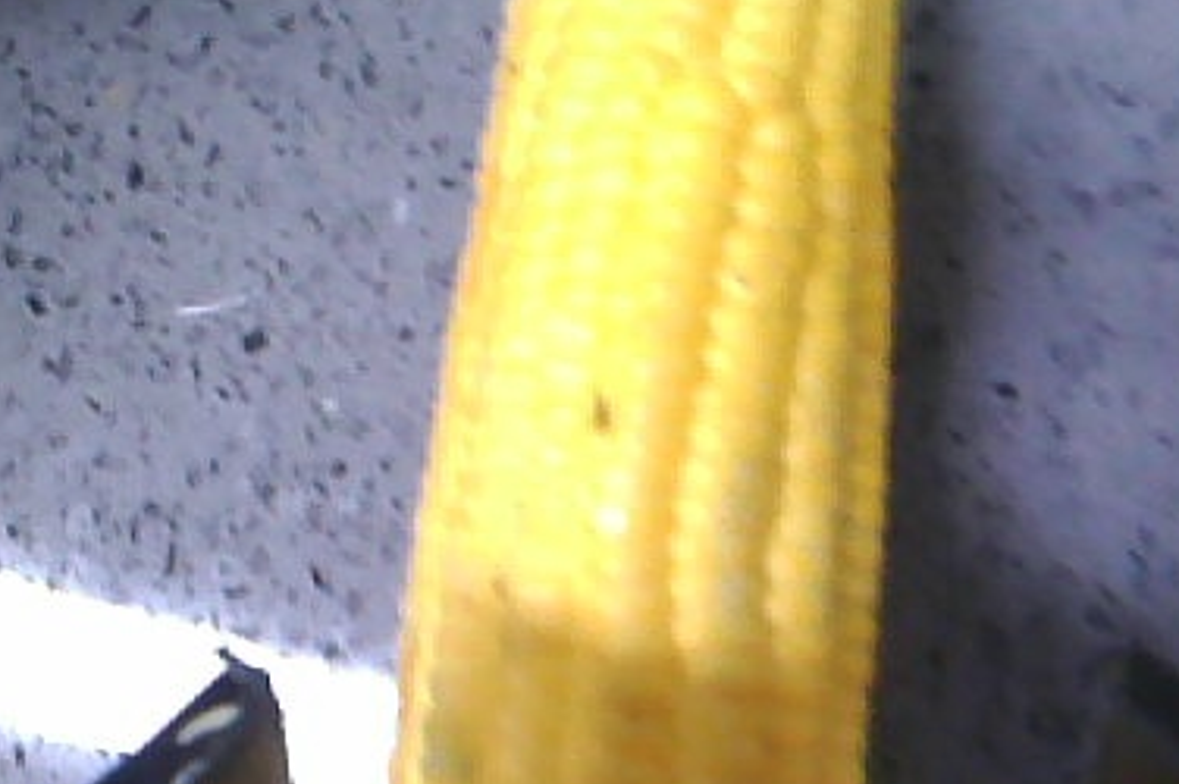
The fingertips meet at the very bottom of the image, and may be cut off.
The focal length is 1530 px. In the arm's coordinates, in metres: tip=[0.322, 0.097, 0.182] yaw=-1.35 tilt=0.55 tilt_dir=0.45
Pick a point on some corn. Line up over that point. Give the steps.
Corn: pixel (656, 450)
Going straight down, the gripper lands at: (723, 744)
Offset right in the picture ≈ -0.004 m
Offset up in the picture ≈ 0.027 m
Picture right, in the arm's axes = (cos(yaw), sin(yaw)) = (cos(-1.35), sin(-1.35)) = (0.219, -0.976)
Picture up, in the arm's axes = (-sin(yaw), cos(yaw)) = (0.976, 0.219)
Move = offset right * picture right + offset up * picture up = -0.004 * (0.219, -0.976) + 0.027 * (0.976, 0.219) = (0.025, 0.010) m
Target = tip + move = (0.322, 0.097) + (0.025, 0.010) = (0.347, 0.107) m
Length of the move = sqrt(0.025^2 + 0.010^2) = 0.027 m
Lined up before the move (within 0.02 m)? 0.027 >= 0.02, so no
